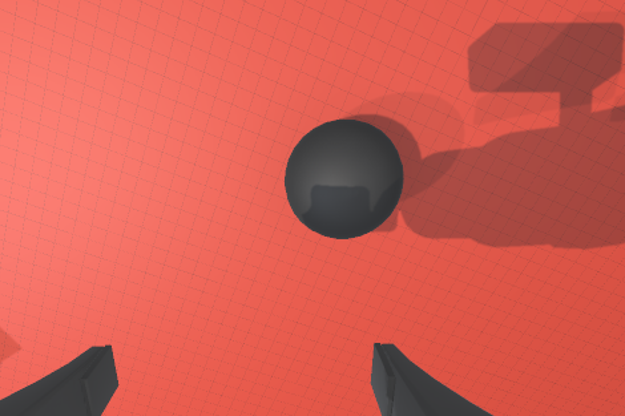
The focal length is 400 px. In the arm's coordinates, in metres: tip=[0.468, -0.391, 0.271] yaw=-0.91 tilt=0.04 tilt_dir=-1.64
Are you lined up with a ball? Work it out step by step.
Ball: at (343, 178)
Where the gripper would land: (256, 208)
Gap right in the picture ≈ 0.045 m
Gap up in the picture ≈ 0.031 m
Picture right, in the arm's axes = (cos(yaw), sin(yaw)) = (cos(-0.91), sin(-0.91)) = (0.614, -0.790)
Picture up, in the arm's axes = (-sin(yaw), cos(yaw)) = (0.790, 0.614)
Move = gap right · picture right + gap up · picture up = 0.045 · (0.614, -0.790) + 0.031 · (0.790, 0.614) = (0.052, -0.017) m
Goal = tip + move = (0.468, -0.391) + (0.052, -0.017) = (0.520, -0.408) m
Distance to move = √(0.052² + (-0.017)²) = 0.055 m
Lined up (within 0.02 m)? 0.055 ≥ 0.02, so no
